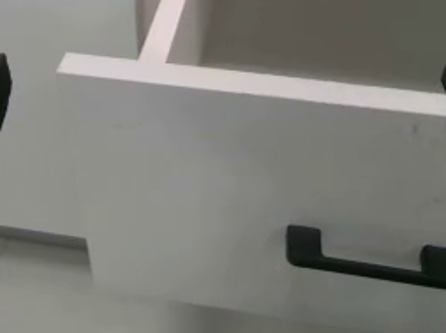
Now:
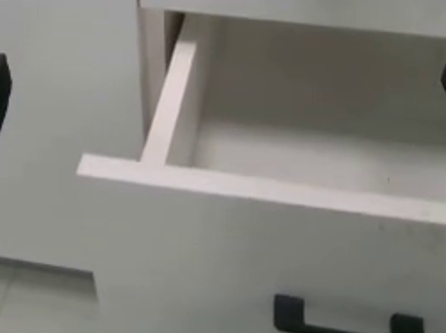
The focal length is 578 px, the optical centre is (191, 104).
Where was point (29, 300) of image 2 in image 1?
[20, 272]
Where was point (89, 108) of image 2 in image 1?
[80, 43]
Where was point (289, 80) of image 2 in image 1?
[299, 24]
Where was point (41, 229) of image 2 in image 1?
[31, 189]
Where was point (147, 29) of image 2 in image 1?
out of view
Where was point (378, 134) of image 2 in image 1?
[396, 77]
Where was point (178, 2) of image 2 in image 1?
out of view
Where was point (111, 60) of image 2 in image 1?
out of view
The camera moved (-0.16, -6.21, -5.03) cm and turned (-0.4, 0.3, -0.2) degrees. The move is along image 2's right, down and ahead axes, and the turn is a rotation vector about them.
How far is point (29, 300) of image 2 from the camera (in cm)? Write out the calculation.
In image 1: (20, 272)
Lens distortion: small
With the camera's turn undone = (20, 272) rotated by (0.4, -0.3, 0.2) degrees = (16, 267)
Shift in y = 267 - 300 = -33 px
Pixels from centre = 267 - 104 = 163 px
Depth = (focal length * move down - pixels from centre * move ahead) / shift = (578 * (-6.21) - 163 * (-5.03)) / (-33) = (-3589.38 - (-819.89)) / (-33) = -2769.49 / (-33) = 83.9 cm
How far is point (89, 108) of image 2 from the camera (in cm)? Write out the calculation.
In image 1: (80, 43)
Lens distortion: small
With the camera's turn undone = (80, 43) rotated by (0.4, -0.3, 0.2) degrees = (77, 38)
Shift in y = 38 - 108 = -70 px
Pixels from centre = 38 - 104 = -66 px
Depth = (focal length * move down - pixels from centre * move ahead) / shift = (578 * (-6.21) - (-66) * (-5.03)) / (-70) = (-3589.38 - 331.98) / (-70) = -3921.36 / (-70) = 56.0 cm
